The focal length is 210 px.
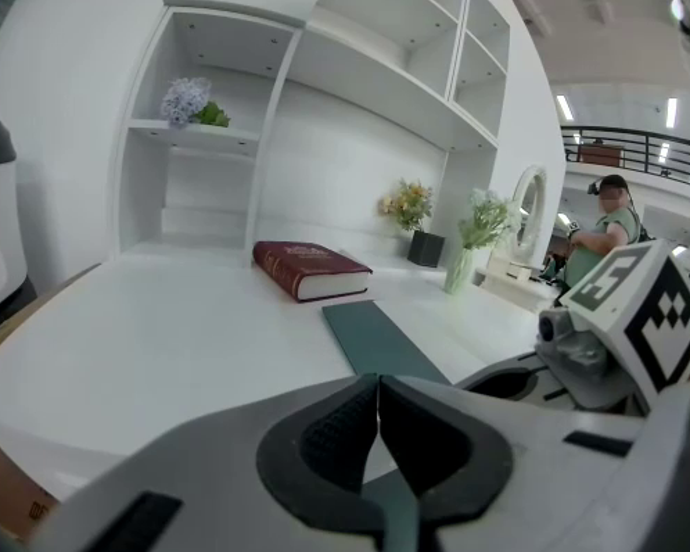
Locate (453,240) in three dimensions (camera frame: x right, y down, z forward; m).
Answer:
(0.429, -0.142, 0.750)

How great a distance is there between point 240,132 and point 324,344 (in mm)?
390

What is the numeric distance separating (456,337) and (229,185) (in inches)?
26.23

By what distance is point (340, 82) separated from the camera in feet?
1.513

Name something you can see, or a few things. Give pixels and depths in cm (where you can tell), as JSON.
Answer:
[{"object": "white table", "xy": [144, 334]}, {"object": "notebook", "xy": [312, 268], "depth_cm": 34.3}, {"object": "teal strip", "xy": [378, 340], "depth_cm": 25.6}]

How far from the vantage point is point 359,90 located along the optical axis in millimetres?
487

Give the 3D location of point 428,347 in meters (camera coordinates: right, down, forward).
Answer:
(0.110, 0.097, 0.257)

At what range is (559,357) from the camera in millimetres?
87

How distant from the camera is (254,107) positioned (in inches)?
18.98

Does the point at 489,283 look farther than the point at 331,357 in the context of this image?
Yes

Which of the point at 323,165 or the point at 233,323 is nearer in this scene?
the point at 233,323

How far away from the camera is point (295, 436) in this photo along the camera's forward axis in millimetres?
54

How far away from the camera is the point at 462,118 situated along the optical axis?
46.7 centimetres

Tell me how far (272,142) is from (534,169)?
166.7cm

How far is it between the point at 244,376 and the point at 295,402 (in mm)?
127

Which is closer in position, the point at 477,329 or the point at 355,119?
the point at 477,329

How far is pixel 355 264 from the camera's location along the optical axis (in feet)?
1.392

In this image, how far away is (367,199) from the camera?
0.719 meters
